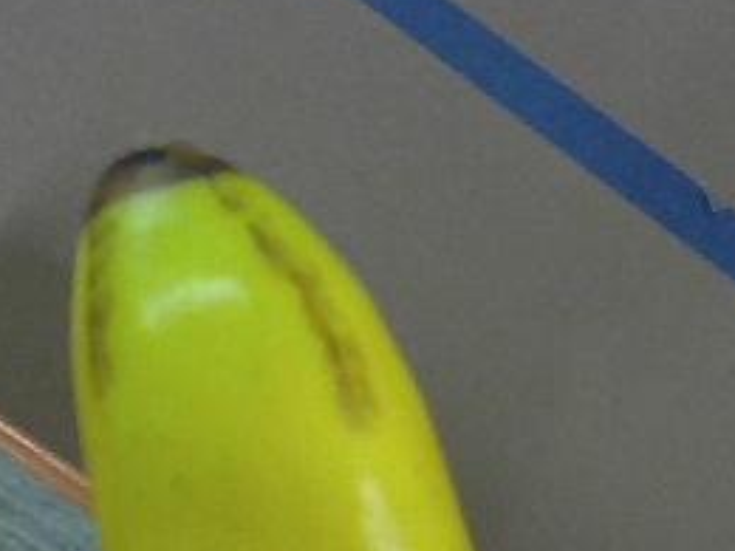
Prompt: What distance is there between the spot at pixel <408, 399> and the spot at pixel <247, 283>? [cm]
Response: The distance is about 2.3 centimetres.

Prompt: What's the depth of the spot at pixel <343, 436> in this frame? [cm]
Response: Close to 13.1 centimetres.

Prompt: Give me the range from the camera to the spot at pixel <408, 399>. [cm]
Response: About 14.2 centimetres from the camera.

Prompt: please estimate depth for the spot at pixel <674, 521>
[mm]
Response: Looks like 240 millimetres.

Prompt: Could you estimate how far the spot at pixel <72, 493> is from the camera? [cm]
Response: 20.3 centimetres or so.

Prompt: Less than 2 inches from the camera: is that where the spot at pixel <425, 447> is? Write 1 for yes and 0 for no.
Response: 0

